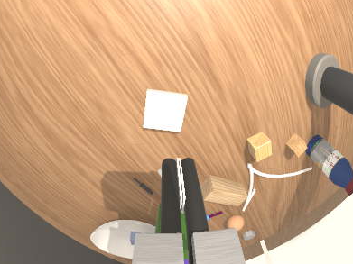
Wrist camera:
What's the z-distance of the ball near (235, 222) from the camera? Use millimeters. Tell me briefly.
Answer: The ball near (235, 222) appears at a camera distance of 305 millimeters.
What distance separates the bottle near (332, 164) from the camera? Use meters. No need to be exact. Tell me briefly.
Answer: Looking through the camera, the bottle near (332, 164) is about 0.19 meters away.
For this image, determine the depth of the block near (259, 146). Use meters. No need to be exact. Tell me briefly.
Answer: The block near (259, 146) lies at roughly 0.21 meters from the camera.
